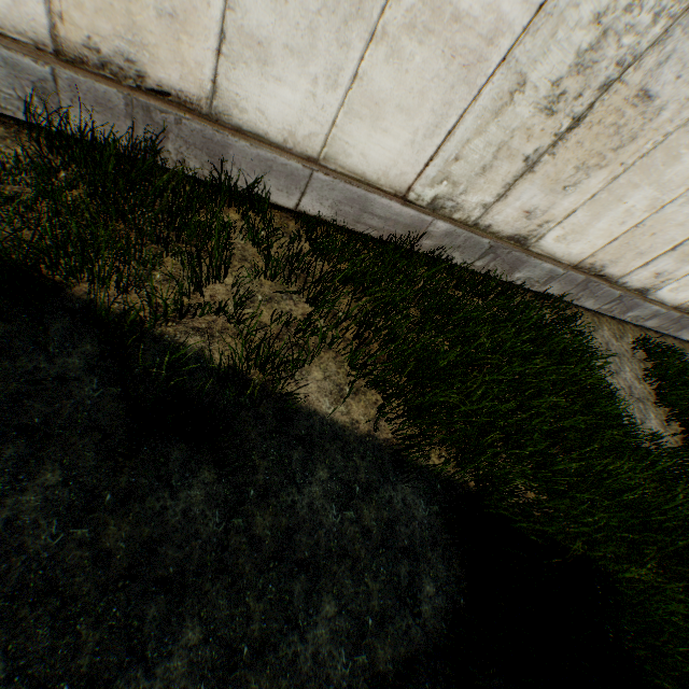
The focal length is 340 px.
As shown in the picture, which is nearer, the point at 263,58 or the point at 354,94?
the point at 263,58

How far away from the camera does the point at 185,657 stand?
87.5 inches

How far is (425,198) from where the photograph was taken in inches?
180

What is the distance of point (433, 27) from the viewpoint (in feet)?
9.89

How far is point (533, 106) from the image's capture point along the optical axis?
3.66m

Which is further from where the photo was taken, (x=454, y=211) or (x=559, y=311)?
(x=559, y=311)

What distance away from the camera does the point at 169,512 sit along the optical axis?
2539 mm

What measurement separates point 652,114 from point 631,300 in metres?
4.54

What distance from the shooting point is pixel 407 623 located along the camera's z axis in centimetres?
292

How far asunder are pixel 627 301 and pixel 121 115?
9.10 m

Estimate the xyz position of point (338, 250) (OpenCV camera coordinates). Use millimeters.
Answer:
(-76, -1214, 4441)

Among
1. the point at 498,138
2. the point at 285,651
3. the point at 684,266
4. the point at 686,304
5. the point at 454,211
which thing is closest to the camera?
the point at 285,651

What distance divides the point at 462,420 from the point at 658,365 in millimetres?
6960

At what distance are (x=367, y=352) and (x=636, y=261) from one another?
5.58 m

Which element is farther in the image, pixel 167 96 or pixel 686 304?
pixel 686 304

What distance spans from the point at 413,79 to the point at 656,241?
16.9 ft

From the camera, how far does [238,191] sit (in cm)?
414

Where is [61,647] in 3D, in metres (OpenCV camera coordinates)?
(-1.65, 1.77, 2.01)

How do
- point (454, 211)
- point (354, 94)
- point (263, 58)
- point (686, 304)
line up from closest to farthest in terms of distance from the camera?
point (263, 58), point (354, 94), point (454, 211), point (686, 304)

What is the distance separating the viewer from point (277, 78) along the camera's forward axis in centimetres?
324

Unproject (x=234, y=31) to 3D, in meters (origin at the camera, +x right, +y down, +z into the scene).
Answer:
(-0.94, -2.66, 2.93)

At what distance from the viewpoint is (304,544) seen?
112 inches

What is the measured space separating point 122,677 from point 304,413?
6.86 ft
